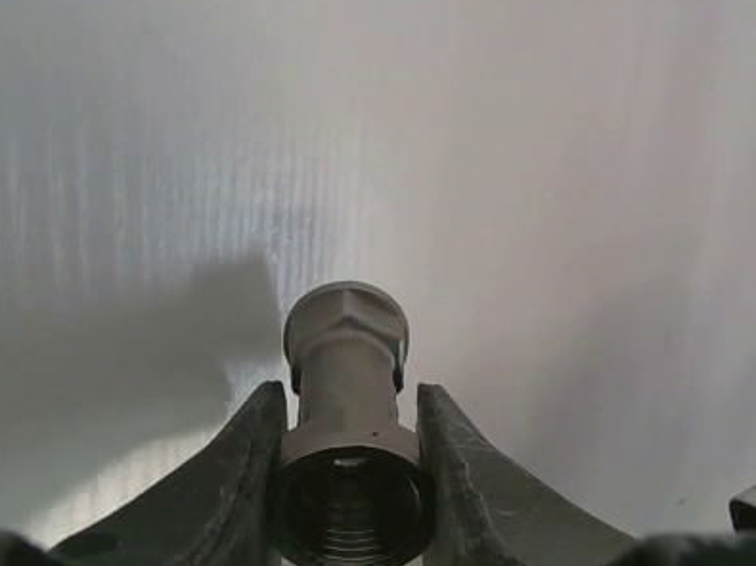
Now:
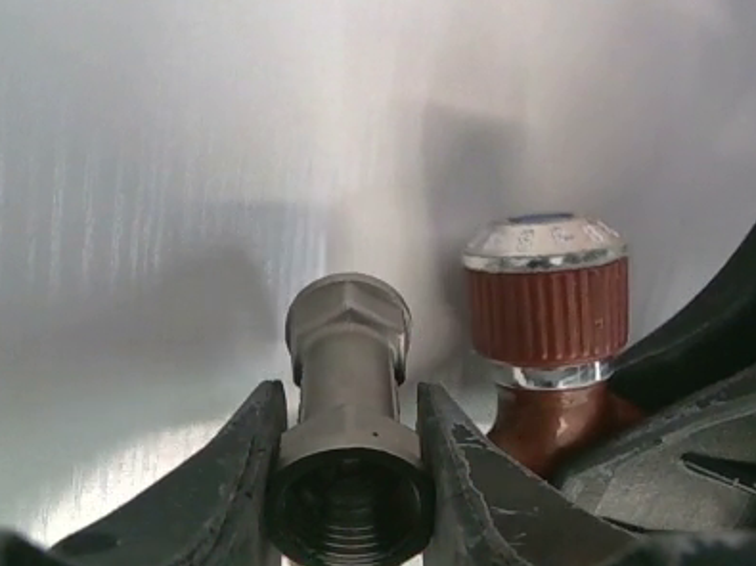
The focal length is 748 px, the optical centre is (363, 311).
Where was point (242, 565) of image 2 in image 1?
on the gripper
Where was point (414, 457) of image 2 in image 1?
on the gripper
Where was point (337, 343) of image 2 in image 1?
moved
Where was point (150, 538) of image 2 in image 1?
on the gripper
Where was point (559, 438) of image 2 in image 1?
out of view
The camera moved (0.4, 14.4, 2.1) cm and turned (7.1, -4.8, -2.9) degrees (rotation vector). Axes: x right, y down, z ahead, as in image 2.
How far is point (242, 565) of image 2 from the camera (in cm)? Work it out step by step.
Same point in image 1: it moves with the camera, so can't triangulate
Depth ≈ 8.3 cm
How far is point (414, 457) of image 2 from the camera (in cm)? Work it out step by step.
Same point in image 1: it moves with the camera, so can't triangulate
Depth ≈ 10.8 cm
